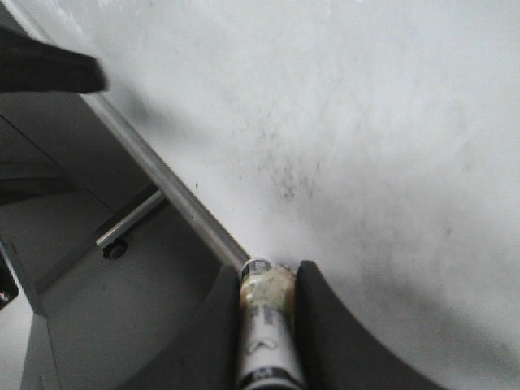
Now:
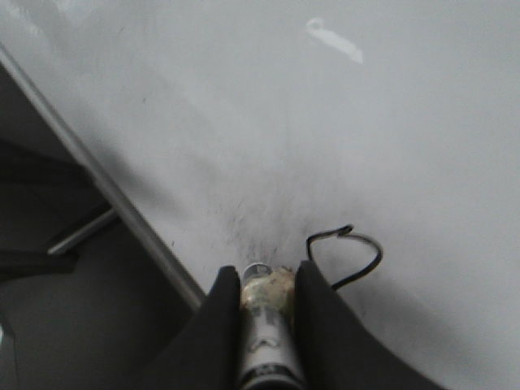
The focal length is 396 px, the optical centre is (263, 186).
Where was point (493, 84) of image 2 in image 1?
out of view
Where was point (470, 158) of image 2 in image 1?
out of view
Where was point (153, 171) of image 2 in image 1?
[167, 99]
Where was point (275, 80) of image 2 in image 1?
out of view
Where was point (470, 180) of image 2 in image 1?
out of view
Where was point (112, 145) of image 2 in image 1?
[123, 81]
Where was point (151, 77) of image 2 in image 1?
out of view
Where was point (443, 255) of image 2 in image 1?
out of view
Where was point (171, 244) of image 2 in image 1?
[194, 186]
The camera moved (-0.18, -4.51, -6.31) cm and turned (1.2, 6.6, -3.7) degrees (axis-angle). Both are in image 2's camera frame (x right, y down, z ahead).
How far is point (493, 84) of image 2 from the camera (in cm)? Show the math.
Match in image 1: out of view, so can't triangulate
Estimated depth ≈ 16.5 cm
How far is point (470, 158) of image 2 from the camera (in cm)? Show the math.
Match in image 1: out of view, so can't triangulate
Estimated depth ≈ 17.4 cm
